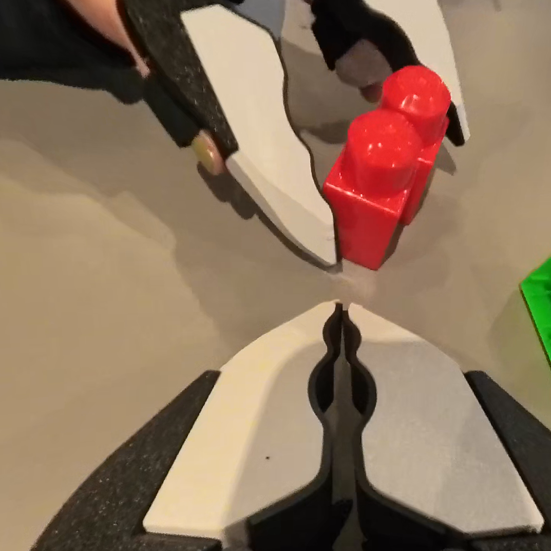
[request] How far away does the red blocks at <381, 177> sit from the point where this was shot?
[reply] Looks like 0.149m.
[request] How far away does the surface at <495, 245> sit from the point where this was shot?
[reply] Looks like 0.192m.
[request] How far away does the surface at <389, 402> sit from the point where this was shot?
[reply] Looks like 0.080m.
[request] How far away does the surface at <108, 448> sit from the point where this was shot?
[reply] Looks like 0.149m.
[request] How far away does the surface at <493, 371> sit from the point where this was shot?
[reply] Looks like 0.157m.
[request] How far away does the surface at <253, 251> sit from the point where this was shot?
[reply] Looks like 0.195m.
